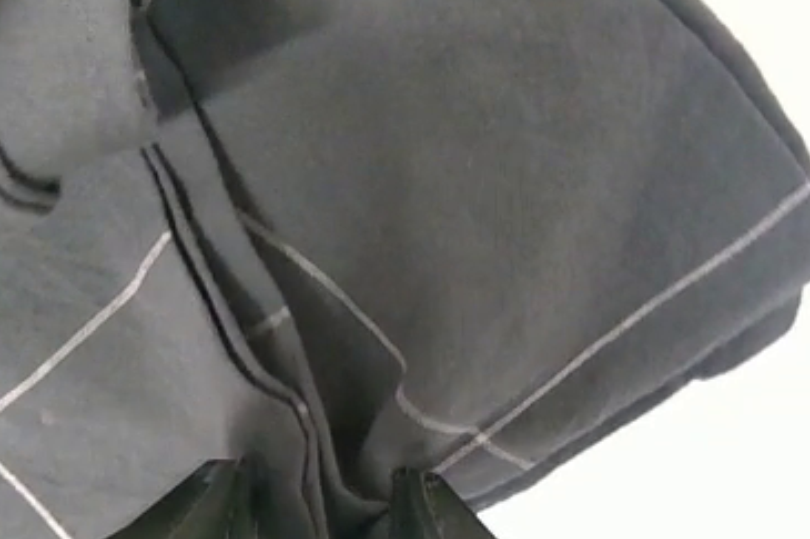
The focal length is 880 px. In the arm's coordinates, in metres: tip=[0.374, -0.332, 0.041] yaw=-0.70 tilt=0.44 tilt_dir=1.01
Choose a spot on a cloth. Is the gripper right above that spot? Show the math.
Cloth: at (311, 229)
Spot straight below the gripper: (317, 484)
Gap right in the picture ≈ -0.001 m
Gap up in the picture ≈ 0.043 m
Picture right, in the arm's axes = (cos(yaw), sin(yaw)) = (cos(-0.70), sin(-0.70)) = (0.765, -0.644)
Picture up, in the arm's axes = (-sin(yaw), cos(yaw)) = (0.644, 0.765)
Move = gap right × picture right + gap up × picture up = -0.001 × (0.765, -0.644) + 0.043 × (0.644, 0.765) = (0.027, 0.034) m
New position = tip + move = (0.374, -0.332) + (0.027, 0.034) = (0.401, -0.298) m
Distance to move = √(0.027² + 0.034²) = 0.043 m
Lined up (within 0.02 m)? 0.043 ≥ 0.02, so no
